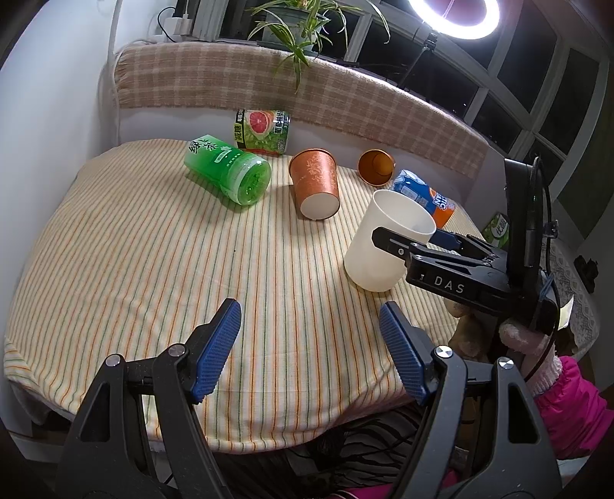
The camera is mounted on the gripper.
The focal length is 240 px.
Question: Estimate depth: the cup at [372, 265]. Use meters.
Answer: ~0.229 meters

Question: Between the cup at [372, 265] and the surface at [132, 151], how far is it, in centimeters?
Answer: ~43.4 centimeters

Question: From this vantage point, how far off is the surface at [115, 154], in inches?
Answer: ~11.7 inches

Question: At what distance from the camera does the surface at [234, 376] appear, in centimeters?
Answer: ~15.8 centimeters

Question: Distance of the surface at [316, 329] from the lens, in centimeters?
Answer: ~20.8 centimeters

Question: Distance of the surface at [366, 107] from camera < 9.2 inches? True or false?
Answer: false

